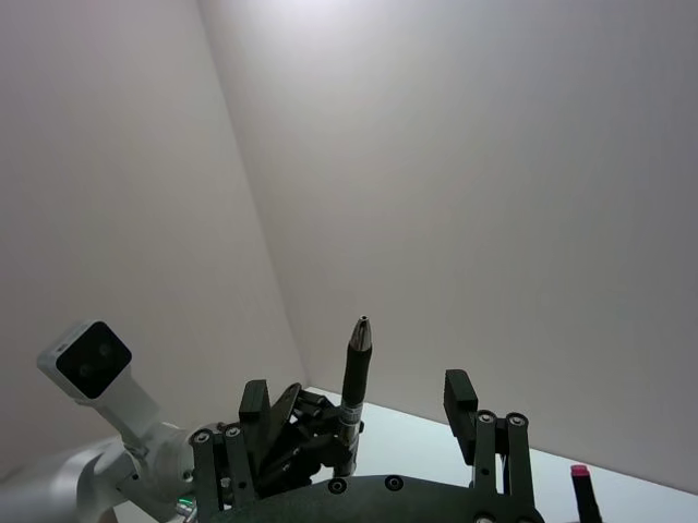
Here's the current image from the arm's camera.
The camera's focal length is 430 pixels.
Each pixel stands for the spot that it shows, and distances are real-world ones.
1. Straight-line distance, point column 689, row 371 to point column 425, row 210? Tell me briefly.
Looks like 364 millimeters.
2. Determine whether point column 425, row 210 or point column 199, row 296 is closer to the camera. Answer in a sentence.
That's point column 425, row 210.
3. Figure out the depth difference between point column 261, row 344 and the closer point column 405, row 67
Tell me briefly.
346 millimeters farther.
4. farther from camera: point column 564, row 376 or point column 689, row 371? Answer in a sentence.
It's point column 564, row 376.
